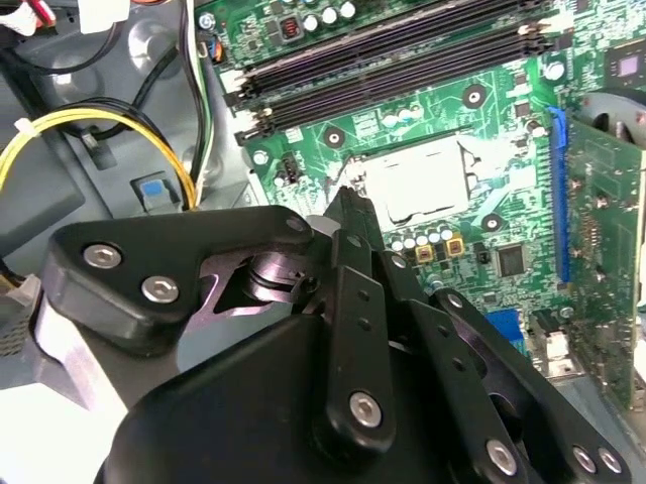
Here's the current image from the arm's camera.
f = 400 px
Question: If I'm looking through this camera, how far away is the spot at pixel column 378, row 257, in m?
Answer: About 0.13 m

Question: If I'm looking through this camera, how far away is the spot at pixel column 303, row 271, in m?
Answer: About 0.11 m

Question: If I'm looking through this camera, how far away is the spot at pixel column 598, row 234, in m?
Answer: About 0.19 m

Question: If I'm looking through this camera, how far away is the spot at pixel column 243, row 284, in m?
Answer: About 0.11 m

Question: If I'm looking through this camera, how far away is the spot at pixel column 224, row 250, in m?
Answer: About 0.09 m

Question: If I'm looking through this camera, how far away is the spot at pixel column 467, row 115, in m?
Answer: About 0.21 m

